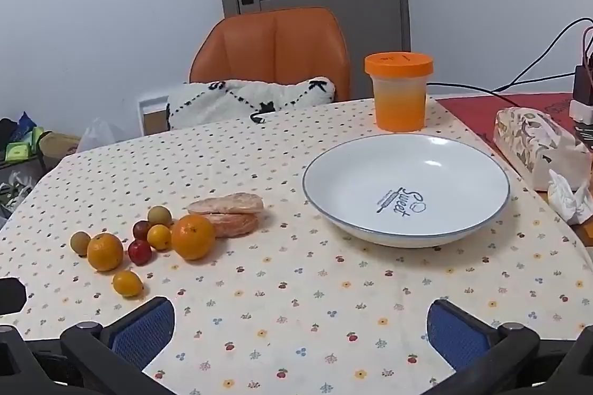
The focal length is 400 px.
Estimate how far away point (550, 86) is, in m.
0.899
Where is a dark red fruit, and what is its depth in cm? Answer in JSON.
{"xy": [138, 249], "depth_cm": 36.3}
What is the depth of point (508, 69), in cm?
108.3
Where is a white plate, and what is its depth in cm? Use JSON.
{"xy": [394, 189], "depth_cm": 41.8}
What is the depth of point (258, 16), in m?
1.081
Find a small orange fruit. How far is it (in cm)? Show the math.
Pixel: (194, 235)
Opposite edges: (193, 214), (193, 260)
Apparent size = 260 - 214 = 46 px
Physical size ≈ 4.2 cm
Depth = focal length · physical size / apparent size = 400 · 4.2 / 46 = 36.5 cm
